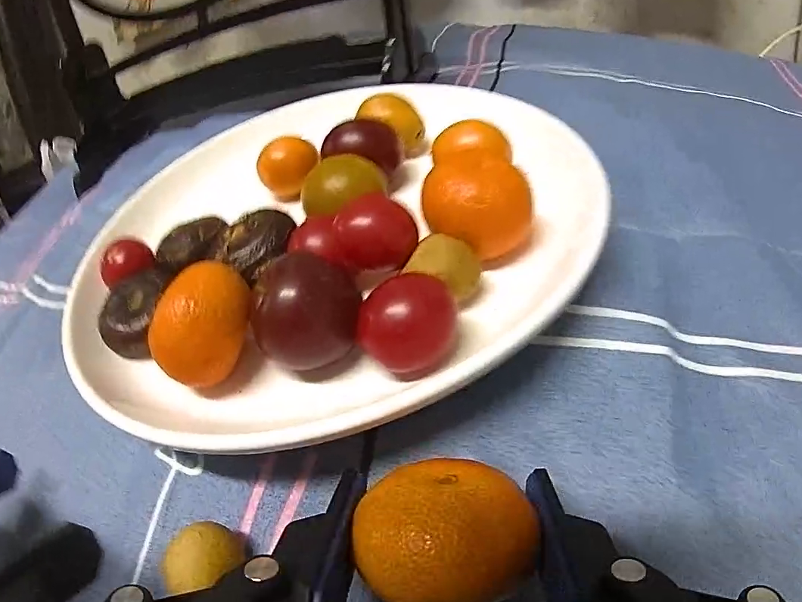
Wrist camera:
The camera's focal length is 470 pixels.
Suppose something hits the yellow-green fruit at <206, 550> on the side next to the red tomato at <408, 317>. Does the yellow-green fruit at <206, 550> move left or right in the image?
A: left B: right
A

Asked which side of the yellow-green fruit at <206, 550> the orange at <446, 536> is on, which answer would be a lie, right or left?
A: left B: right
A

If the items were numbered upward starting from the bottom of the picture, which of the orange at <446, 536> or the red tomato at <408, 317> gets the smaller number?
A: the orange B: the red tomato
A

